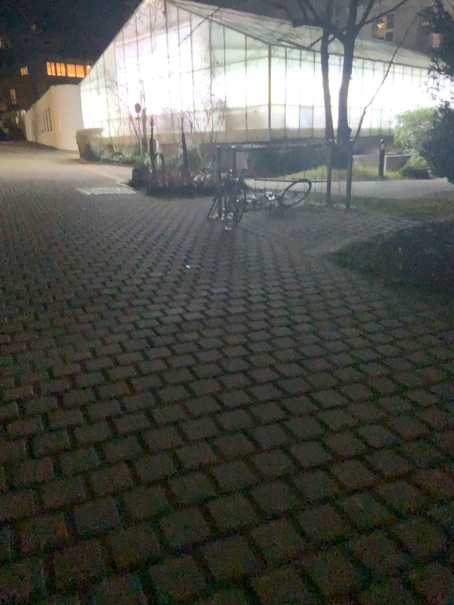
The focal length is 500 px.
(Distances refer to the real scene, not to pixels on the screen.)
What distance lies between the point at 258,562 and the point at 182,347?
6.27ft

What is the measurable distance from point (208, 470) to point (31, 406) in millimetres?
1138

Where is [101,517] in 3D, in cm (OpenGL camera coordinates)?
(-48, -86, -196)

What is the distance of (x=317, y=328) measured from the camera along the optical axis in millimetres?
3930

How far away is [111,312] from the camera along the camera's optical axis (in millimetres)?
4273

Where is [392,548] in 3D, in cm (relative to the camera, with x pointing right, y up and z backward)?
(61, -92, -184)

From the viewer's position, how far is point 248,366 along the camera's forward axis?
3252 millimetres

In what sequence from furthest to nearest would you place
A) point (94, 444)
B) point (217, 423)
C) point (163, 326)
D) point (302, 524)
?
point (163, 326) → point (217, 423) → point (94, 444) → point (302, 524)

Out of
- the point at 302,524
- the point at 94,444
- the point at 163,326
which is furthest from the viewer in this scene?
the point at 163,326

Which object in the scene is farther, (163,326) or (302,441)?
(163,326)

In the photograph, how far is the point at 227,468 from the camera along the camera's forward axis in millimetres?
2264

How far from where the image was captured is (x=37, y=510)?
1.99 m

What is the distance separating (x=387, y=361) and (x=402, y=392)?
44 centimetres

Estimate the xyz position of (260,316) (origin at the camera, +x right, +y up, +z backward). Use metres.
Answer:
(0.28, -0.17, -4.15)

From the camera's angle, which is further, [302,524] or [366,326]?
[366,326]

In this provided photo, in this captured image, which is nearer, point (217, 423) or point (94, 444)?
point (94, 444)

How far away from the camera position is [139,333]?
381 cm

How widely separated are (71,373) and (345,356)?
1.81 meters

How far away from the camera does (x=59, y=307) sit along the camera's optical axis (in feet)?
14.5

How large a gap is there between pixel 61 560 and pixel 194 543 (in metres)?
0.47

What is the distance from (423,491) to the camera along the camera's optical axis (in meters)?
2.13

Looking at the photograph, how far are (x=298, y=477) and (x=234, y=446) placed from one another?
1.16 feet

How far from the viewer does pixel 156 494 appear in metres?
2.09
